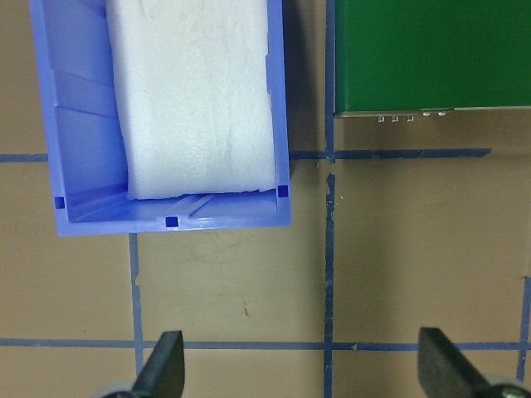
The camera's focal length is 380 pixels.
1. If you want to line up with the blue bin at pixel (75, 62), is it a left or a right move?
left
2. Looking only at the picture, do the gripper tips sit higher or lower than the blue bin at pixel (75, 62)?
lower
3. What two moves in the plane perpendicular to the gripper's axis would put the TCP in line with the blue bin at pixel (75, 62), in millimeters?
188 mm left, 160 mm up
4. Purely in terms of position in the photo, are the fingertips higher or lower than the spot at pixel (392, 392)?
higher
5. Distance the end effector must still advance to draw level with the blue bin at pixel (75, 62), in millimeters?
204 mm
